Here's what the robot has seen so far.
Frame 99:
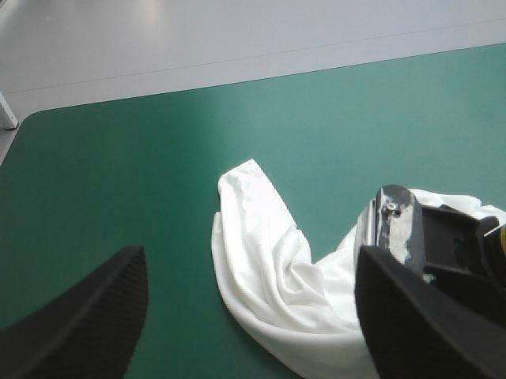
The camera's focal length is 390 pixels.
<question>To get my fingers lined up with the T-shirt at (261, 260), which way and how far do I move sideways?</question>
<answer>right 1.3 centimeters</answer>
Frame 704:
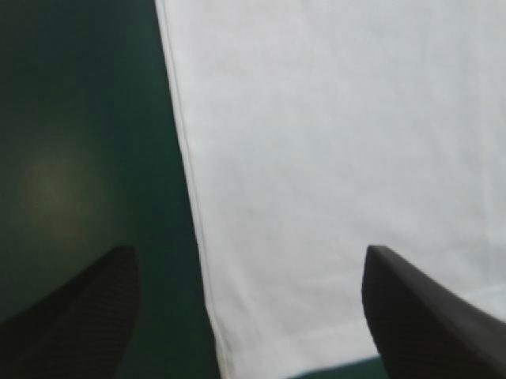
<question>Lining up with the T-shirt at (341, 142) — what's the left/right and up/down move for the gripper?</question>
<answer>right 4.9 centimeters, up 1.1 centimeters</answer>
